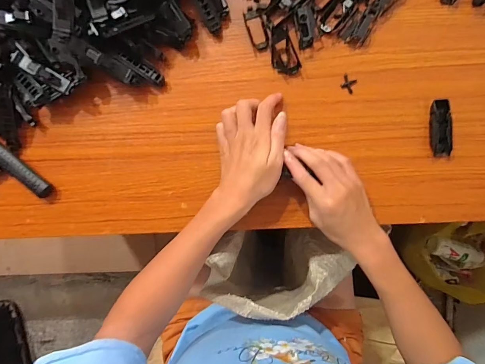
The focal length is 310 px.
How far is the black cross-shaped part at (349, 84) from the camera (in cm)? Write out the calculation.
Edges: (347, 73), (341, 89)
Physical size ≈ 2.0 cm
Size in the image = sqrt((347 - 341)^2 + (89 - 73)^2) = 17 px
Distance from the camera = focal length * physical size / size in the image = 310 * 2.0 / 17 = 36.5 cm
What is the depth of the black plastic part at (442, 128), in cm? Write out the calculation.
Edges: (440, 99), (441, 157)
Physical size ≈ 7.2 cm
Size in the image = sqrt((441 - 440)^2 + (157 - 99)^2) = 58 px
Distance from the camera = focal length * physical size / size in the image = 310 * 7.2 / 58 = 38.5 cm
